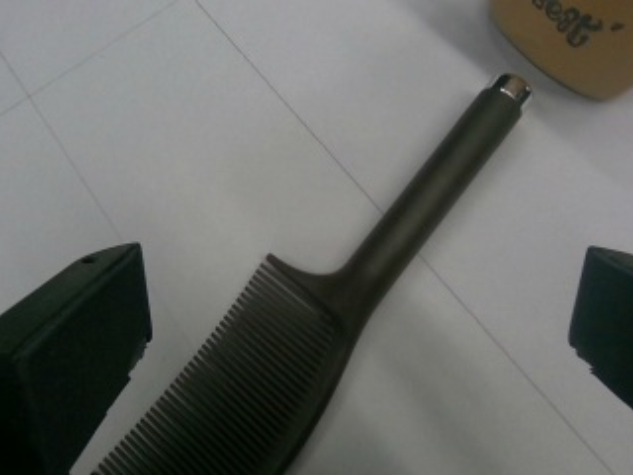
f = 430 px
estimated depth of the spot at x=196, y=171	0.187 m
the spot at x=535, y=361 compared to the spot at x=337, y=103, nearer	the spot at x=535, y=361
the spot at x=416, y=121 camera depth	0.186 m
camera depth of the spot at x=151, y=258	0.178 m
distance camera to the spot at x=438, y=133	0.184 m
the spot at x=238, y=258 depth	0.175 m
